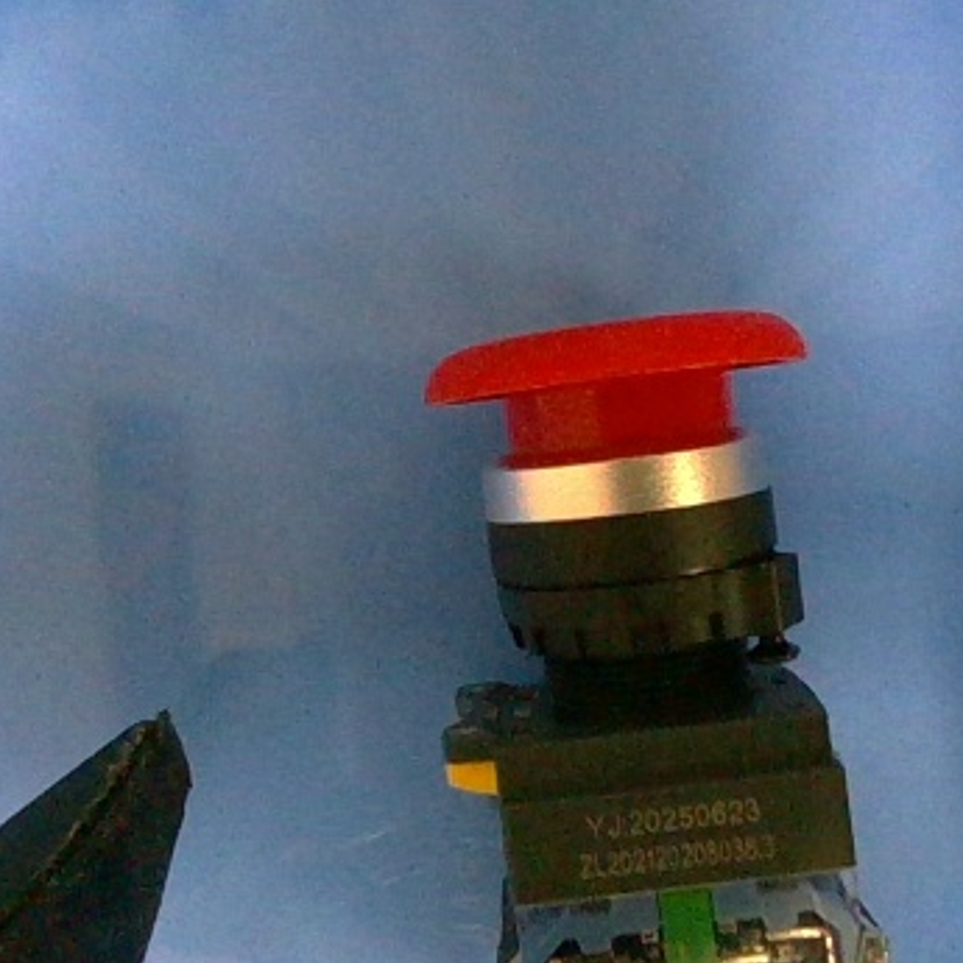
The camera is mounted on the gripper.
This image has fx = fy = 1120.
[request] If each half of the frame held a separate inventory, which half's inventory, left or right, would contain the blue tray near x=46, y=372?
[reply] Left
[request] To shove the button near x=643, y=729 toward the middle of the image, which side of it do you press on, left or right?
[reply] Right
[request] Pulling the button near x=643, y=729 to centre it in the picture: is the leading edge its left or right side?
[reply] Left
